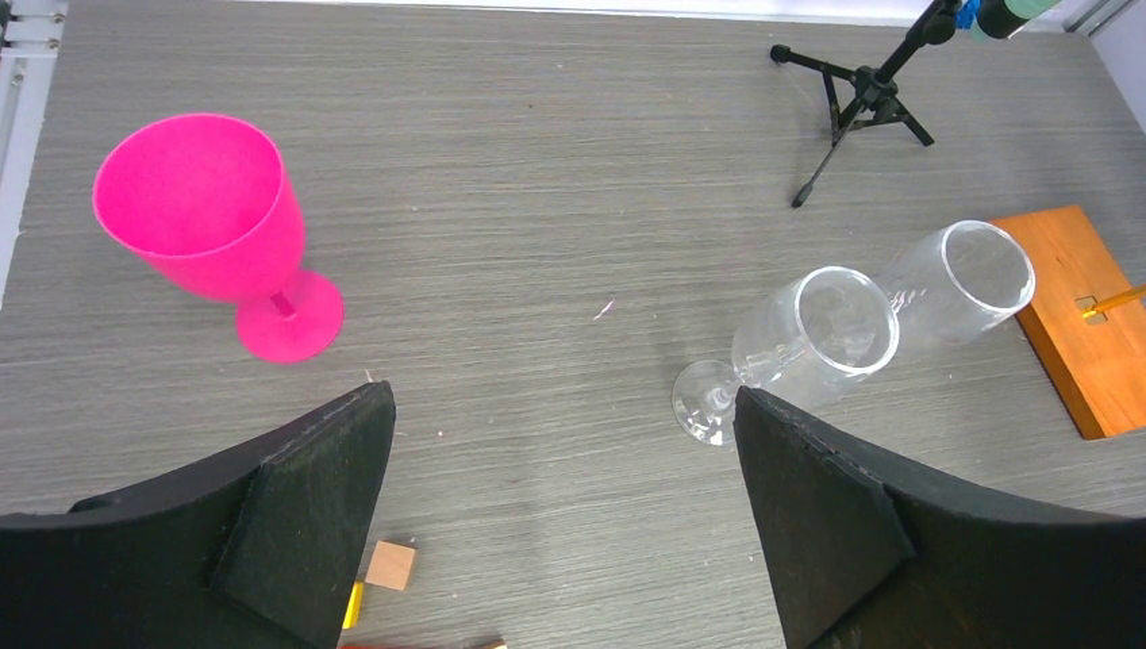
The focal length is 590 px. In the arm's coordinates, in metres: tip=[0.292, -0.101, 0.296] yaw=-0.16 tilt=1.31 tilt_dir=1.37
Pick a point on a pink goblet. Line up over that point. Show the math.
Pink goblet: at (192, 195)
Going straight down, the gripper lands at: (500, 521)
Offset right in the image ~ -0.186 m
Offset up in the image ~ 0.154 m
Image right, in the arm's axes = (cos(yaw), sin(yaw)) = (cos(-0.16), sin(-0.16)) = (0.987, -0.159)
Image up, in the arm's axes = (-sin(yaw), cos(yaw)) = (0.159, 0.987)
Move = offset right * image right + offset up * image up = -0.186 * (0.987, -0.159) + 0.154 * (0.159, 0.987) = (-0.159, 0.182) m
Goal = tip + move = (0.292, -0.101) + (-0.159, 0.182) = (0.133, 0.081) m
Distance to move = sqrt((-0.159)**2 + 0.182**2) = 0.242 m
Lined up before the move (within 0.02 m)? 0.242 >= 0.02, so no
